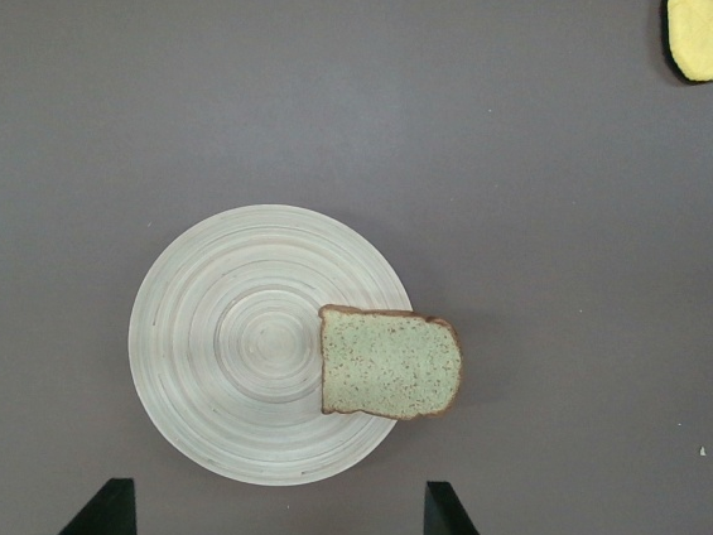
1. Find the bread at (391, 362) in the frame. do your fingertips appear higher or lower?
lower
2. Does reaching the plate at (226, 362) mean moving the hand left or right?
left
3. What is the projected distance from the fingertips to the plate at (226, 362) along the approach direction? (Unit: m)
0.369
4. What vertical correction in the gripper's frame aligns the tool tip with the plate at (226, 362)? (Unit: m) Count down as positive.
0.032
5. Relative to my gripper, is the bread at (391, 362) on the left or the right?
right
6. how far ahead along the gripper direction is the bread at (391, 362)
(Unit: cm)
32.3
